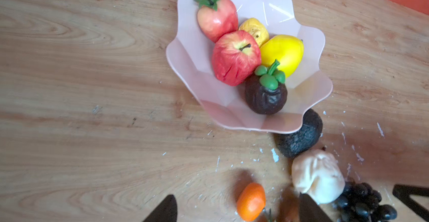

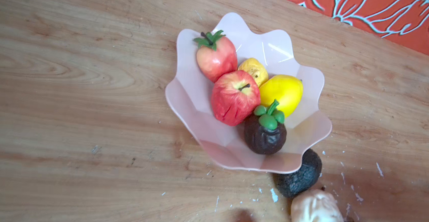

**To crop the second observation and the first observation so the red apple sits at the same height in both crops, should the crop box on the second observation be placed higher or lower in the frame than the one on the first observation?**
lower

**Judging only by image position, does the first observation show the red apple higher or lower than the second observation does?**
higher

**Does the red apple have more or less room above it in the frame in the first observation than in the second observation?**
less

